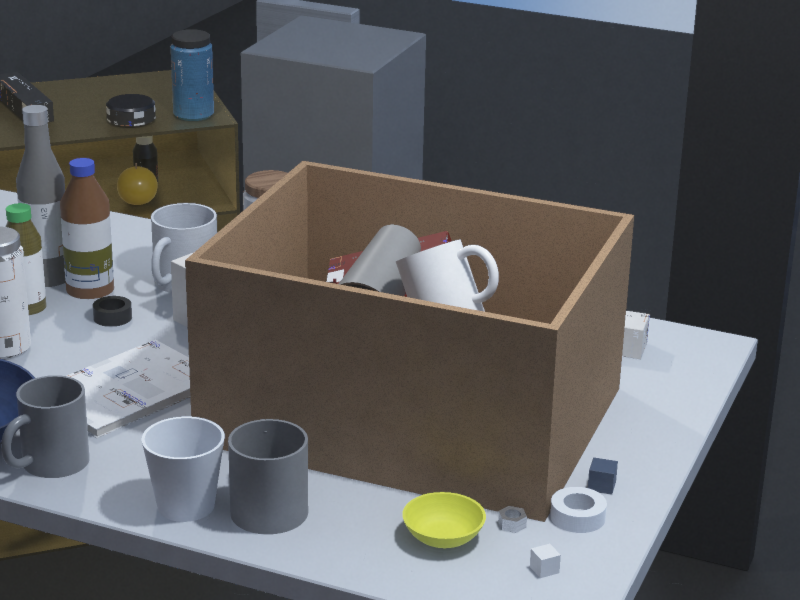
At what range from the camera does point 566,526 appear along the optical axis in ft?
5.76

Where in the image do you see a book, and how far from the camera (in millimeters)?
(133, 386), 1981 millimeters

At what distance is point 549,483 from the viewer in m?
1.76

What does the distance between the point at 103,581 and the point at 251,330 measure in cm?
155.5

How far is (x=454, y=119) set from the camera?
17.851 feet

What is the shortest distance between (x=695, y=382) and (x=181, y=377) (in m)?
0.60

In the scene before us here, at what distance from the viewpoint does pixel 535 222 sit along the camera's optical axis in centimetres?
196.1

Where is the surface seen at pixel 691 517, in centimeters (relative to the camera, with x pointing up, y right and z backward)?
(-41.1, 55.0, -328.8)

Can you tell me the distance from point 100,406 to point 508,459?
0.48 meters

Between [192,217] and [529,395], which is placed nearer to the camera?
[529,395]

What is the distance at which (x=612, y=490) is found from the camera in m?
1.82

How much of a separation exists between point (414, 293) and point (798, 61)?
4.304ft

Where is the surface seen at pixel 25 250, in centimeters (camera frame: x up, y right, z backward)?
(6.0, -45.7, -212.3)

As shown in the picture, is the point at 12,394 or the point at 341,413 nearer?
the point at 341,413

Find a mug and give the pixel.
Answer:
(268, 482)

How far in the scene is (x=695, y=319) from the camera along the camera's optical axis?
3.12m

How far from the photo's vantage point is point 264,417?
184.5 centimetres

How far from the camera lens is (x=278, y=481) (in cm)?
171.6

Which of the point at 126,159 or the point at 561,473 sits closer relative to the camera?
the point at 561,473
